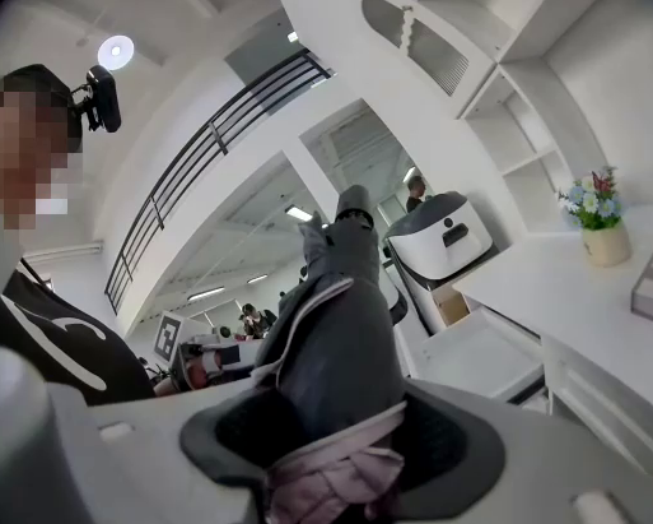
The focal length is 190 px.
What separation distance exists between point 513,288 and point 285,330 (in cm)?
55.7

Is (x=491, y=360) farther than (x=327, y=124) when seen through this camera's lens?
No

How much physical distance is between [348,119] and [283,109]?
73.0cm

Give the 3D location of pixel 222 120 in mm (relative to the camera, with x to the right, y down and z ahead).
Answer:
(-1437, -1950, 2199)

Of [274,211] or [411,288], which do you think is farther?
[274,211]

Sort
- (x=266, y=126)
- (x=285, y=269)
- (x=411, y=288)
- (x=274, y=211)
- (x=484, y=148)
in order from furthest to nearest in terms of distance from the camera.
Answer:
(x=285, y=269) > (x=274, y=211) > (x=266, y=126) > (x=411, y=288) > (x=484, y=148)

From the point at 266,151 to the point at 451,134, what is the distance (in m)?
1.752

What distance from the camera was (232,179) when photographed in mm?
2024

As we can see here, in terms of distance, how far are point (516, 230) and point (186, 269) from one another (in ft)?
14.833

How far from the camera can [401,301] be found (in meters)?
1.087

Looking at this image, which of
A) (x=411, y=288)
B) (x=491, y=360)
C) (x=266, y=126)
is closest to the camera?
(x=491, y=360)

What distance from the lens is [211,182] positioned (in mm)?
2073

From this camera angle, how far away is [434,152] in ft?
4.060

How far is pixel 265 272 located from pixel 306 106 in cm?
319.5

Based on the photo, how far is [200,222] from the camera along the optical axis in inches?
84.97

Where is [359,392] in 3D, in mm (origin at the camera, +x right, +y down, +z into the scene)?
(14, 56, 72)

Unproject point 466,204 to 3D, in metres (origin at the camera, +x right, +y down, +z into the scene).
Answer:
(0.796, -0.348, 0.938)

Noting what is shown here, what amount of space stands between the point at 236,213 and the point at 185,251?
0.953 m

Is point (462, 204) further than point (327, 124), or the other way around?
point (327, 124)

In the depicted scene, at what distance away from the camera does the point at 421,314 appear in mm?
1222

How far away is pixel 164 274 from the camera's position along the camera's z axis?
2.460 m

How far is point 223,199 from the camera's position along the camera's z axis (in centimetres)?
206.8

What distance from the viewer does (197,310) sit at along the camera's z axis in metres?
4.449
